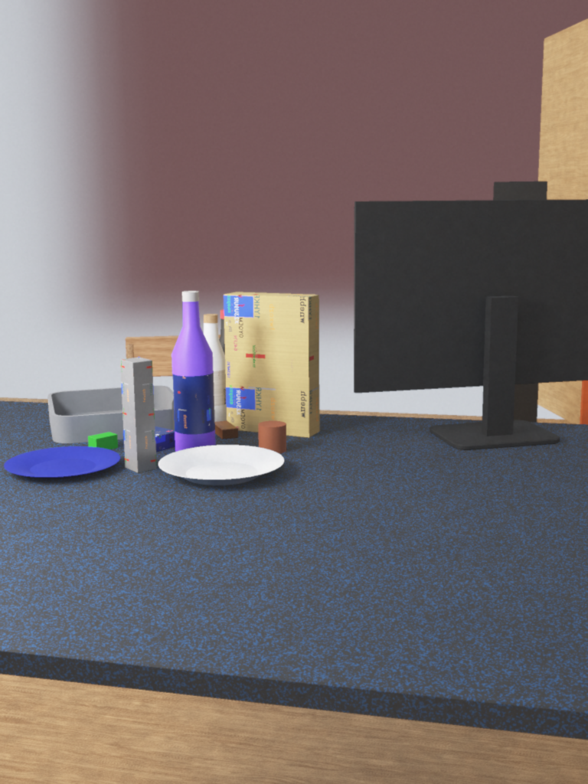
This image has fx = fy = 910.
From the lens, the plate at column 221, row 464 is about 1.62 m away.
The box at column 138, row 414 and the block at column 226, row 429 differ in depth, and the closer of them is the box.
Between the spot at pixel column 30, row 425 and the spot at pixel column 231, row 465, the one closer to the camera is the spot at pixel column 231, row 465.
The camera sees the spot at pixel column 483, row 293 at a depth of 1.75 m.
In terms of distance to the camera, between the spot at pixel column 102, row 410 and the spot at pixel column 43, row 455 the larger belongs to the spot at pixel column 102, row 410.
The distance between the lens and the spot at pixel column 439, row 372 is 1.76 m.
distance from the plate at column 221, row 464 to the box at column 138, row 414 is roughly 0.17 m
